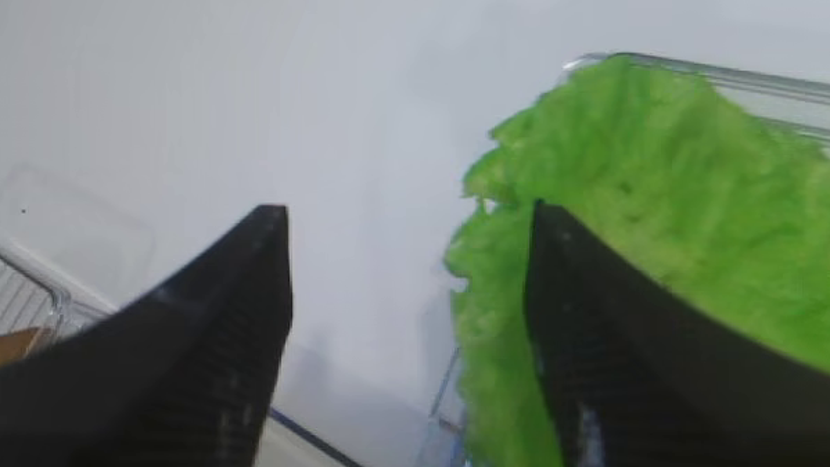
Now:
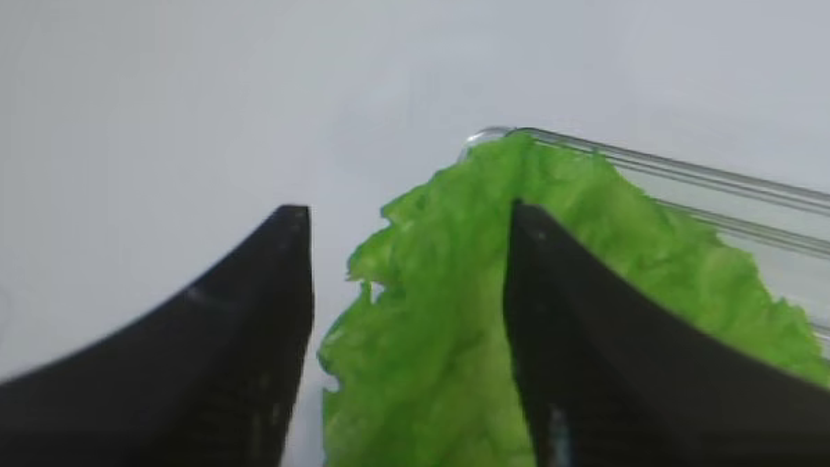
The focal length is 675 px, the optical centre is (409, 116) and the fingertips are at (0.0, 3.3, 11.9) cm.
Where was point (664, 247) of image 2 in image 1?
[767, 163]
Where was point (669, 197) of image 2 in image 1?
[772, 113]
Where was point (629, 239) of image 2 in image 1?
[732, 155]
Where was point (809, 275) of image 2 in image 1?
out of view
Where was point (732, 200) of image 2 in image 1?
out of view
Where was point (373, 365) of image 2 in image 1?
[497, 266]
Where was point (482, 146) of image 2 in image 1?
[582, 70]
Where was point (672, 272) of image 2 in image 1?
[777, 186]
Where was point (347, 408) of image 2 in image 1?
[476, 303]
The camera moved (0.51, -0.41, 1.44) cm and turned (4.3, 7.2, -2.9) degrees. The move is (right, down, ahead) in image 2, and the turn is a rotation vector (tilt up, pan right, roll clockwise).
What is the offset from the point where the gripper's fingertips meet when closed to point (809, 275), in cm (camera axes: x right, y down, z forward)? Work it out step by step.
Same point in image 1: out of view, so can't triangulate
Depth by eye ≈ 19.4 cm
Right of the camera = (x - centre x) · depth / focal length = (809 - 409) · 19.4 / 675 = 11.5 cm
Down from the camera = (y - centre y) · depth / focal length = (275 - 116) · 19.4 / 675 = 4.6 cm
From the fingertips = (right, down, depth) - fingertips = (11.5, 4.6, 19.4) - (0.0, 3.3, 11.9) = (11.5, 1.3, 7.5) cm
Between the fingers? no
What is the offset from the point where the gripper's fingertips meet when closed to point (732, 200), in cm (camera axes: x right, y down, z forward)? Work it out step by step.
Same point in image 1: out of view, so can't triangulate
Depth by eye ≈ 20.4 cm
Right of the camera = (x - centre x) · depth / focal length = (732 - 409) · 20.4 / 675 = 9.8 cm
Down from the camera = (y - centre y) · depth / focal length = (200 - 116) · 20.4 / 675 = 2.5 cm
From the fingertips = (right, down, depth) - fingertips = (9.8, 2.5, 20.4) - (0.0, 3.3, 11.9) = (9.8, -0.8, 8.5) cm
Between the fingers? no
